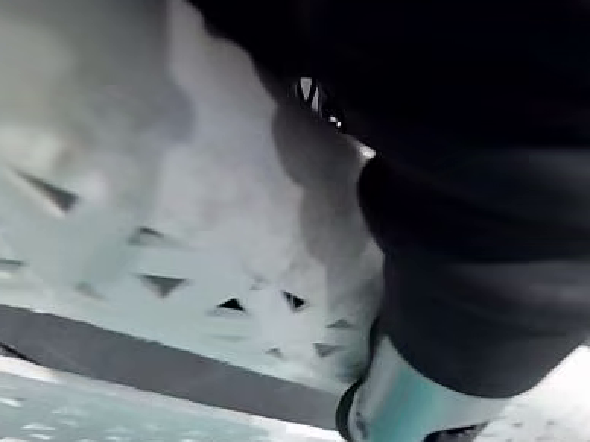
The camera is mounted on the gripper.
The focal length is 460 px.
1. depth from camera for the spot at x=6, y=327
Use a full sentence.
The spot at x=6, y=327 has a depth from the camera of 12.9 centimetres.
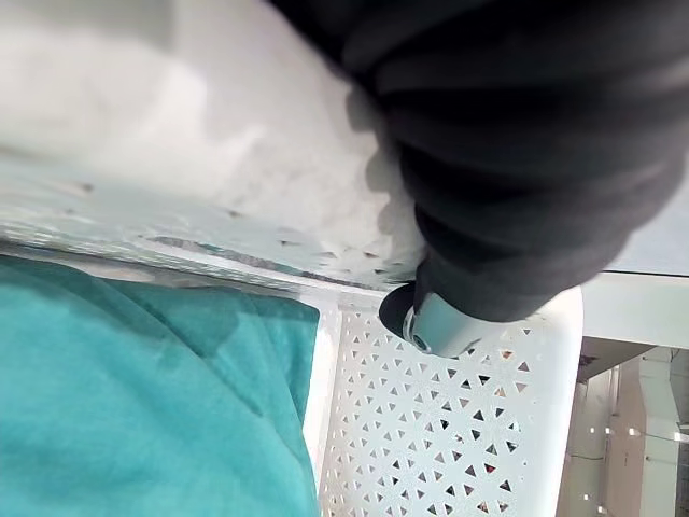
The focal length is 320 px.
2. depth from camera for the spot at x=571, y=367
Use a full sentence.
The spot at x=571, y=367 has a depth from the camera of 16.4 centimetres.
